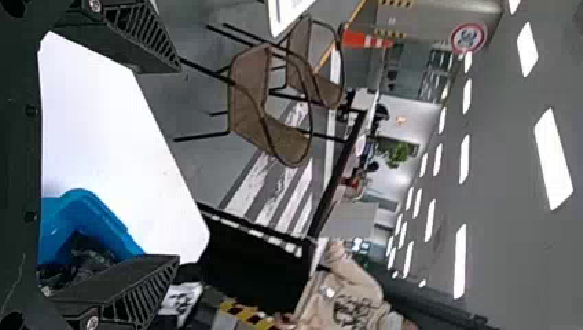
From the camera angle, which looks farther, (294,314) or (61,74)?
(294,314)

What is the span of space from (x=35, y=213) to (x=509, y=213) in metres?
4.543

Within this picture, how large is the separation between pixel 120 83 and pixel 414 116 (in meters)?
9.718

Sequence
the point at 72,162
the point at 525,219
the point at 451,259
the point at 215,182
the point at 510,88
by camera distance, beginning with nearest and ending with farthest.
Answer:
1. the point at 72,162
2. the point at 215,182
3. the point at 525,219
4. the point at 510,88
5. the point at 451,259

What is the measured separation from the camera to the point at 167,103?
1621 millimetres

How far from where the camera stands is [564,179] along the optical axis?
8.757ft

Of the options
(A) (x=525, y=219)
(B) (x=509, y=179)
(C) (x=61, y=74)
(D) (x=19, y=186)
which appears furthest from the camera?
(B) (x=509, y=179)

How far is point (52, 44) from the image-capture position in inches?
14.17

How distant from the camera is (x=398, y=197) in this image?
9.921 metres

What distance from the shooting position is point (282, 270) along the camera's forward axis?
1.767 meters

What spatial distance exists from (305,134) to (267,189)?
3.915 feet

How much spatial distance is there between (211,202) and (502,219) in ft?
12.081

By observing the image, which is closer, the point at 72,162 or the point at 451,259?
the point at 72,162

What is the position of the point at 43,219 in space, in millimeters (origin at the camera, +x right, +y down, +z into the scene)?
(-285, 64, 337)

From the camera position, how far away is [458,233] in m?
5.104

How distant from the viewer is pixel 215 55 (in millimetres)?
1880

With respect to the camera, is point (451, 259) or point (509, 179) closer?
point (509, 179)

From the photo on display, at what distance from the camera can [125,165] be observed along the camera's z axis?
20.09 inches

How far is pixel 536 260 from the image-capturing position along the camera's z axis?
2.824 metres

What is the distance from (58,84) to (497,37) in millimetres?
7896

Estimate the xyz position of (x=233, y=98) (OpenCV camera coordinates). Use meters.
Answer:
(-0.278, -0.310, 1.405)

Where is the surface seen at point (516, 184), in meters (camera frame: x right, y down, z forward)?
(2.784, 0.262, 3.656)

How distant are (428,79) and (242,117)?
9.246 metres
